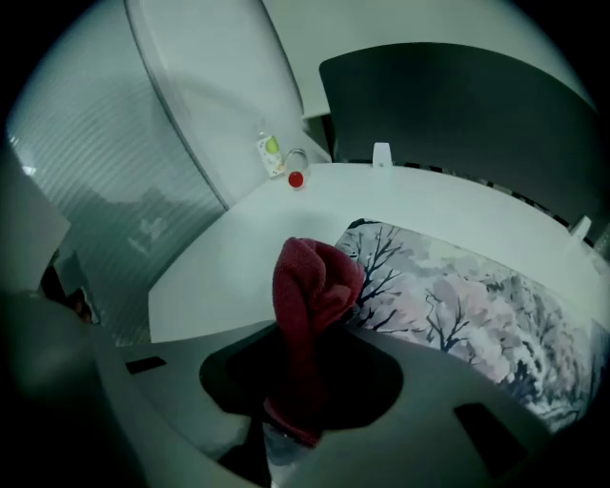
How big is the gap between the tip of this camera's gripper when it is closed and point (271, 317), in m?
0.05

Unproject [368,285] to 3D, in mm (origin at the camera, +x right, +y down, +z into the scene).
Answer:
(64, 40, 134)

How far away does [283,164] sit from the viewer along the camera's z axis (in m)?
0.40

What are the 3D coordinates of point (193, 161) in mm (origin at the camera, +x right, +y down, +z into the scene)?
(-292, -223, 296)

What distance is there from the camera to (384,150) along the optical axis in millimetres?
254

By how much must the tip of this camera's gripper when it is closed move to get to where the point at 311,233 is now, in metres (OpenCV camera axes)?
(0.017, -0.070, 0.101)

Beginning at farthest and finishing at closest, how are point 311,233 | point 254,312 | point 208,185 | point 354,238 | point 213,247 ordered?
point 208,185 > point 213,247 > point 311,233 > point 354,238 > point 254,312

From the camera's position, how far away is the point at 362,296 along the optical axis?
12.8cm

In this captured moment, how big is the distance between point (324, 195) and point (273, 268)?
0.17 m

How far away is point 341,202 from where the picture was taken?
9.38 inches

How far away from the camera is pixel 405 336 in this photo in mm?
93

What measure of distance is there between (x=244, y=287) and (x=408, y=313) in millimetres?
186

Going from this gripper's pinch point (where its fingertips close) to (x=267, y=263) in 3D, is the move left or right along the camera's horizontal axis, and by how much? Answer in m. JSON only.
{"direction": "left", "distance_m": 0.044}

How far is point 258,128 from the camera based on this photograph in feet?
1.09

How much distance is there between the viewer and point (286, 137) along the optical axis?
466 mm

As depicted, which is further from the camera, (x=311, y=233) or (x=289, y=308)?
(x=311, y=233)

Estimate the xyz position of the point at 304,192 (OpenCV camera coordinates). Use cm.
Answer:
(0.1, -11.7, 30.5)

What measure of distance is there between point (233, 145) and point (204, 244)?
0.29 meters

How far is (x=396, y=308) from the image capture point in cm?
11.1

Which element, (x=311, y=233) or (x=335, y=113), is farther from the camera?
(x=335, y=113)

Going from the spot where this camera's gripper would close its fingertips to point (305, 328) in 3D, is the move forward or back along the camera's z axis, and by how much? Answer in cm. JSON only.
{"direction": "back", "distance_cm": 2.3}

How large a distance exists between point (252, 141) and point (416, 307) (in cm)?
53.5

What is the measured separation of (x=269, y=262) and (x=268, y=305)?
0.06 m

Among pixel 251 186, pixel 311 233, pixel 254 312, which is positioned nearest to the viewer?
pixel 254 312

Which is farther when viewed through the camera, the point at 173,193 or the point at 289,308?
the point at 173,193

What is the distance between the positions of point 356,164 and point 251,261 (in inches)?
13.52

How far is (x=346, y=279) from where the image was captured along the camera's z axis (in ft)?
0.32
